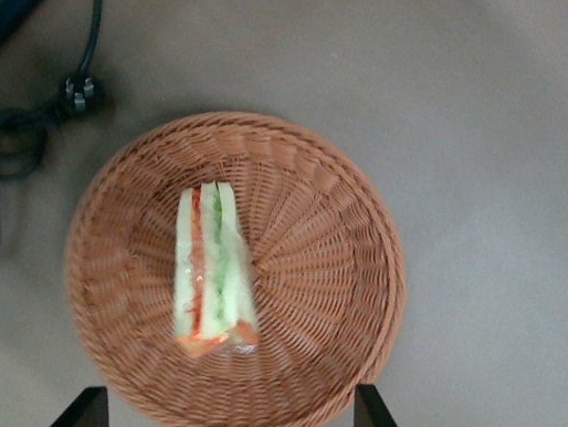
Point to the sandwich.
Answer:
[216,271]

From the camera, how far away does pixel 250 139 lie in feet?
1.177

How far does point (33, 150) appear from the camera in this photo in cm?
39.4

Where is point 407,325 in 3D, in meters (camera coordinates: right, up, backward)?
(0.119, -0.108, -0.409)

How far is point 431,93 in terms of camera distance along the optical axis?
15.29 inches

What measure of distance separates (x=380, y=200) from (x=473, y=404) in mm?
234

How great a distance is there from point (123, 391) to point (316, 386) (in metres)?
0.172

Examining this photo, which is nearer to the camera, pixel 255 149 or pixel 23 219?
pixel 255 149

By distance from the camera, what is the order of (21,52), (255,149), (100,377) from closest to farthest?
(255,149), (21,52), (100,377)

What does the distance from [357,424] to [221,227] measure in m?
0.241

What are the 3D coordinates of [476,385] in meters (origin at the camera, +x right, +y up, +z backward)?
(0.190, -0.169, -0.412)

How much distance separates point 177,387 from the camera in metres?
0.392

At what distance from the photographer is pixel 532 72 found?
0.384 metres

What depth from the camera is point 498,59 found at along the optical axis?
38.4 cm

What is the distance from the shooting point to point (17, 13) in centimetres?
35.6

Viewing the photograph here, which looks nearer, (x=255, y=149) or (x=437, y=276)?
(x=255, y=149)

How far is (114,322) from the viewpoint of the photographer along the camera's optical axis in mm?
387

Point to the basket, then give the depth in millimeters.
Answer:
(300,172), 378 millimeters

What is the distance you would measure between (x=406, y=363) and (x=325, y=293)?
10.8 cm
